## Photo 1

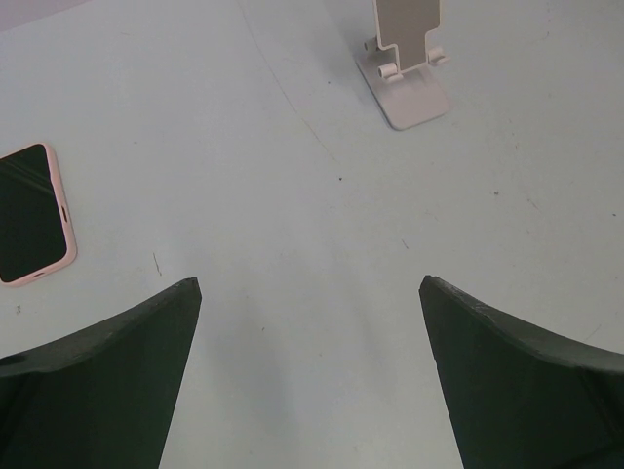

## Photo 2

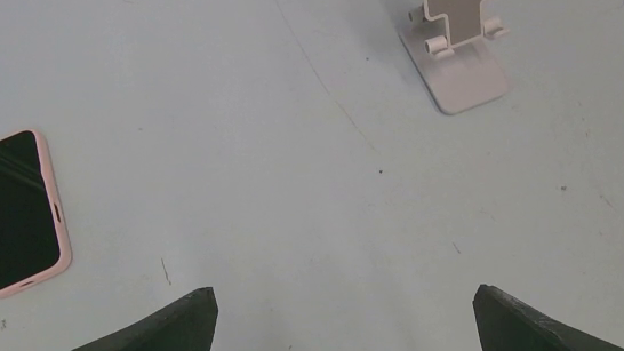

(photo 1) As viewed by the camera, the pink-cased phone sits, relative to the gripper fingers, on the left.
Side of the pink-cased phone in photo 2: left.
